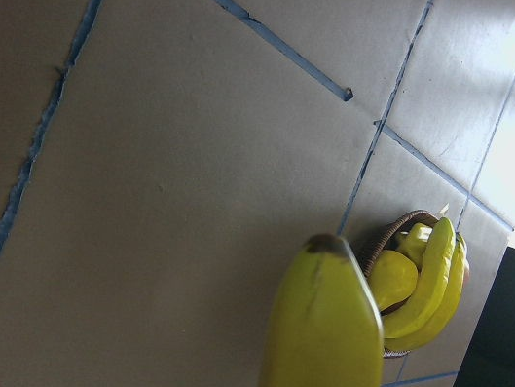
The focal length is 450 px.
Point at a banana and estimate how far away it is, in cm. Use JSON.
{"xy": [324, 348], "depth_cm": 11.6}
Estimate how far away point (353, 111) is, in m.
0.543
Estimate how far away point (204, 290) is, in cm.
44.6
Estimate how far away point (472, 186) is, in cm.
89.0
